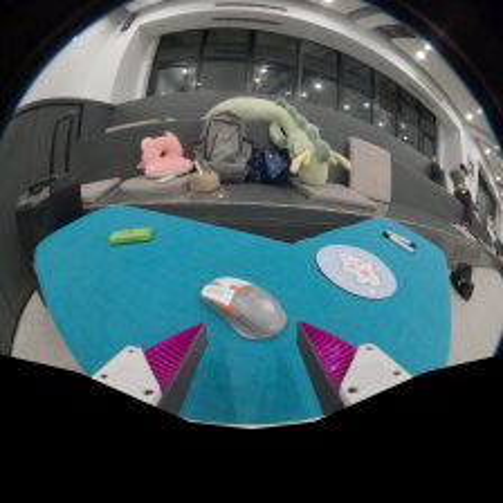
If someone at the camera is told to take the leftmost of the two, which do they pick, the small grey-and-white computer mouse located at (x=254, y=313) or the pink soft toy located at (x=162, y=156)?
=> The pink soft toy.
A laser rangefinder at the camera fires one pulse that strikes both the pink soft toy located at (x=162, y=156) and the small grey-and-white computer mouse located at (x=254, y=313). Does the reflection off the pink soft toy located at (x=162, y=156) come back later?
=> Yes.
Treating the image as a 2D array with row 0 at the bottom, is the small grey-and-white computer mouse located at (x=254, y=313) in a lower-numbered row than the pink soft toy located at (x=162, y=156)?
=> Yes.
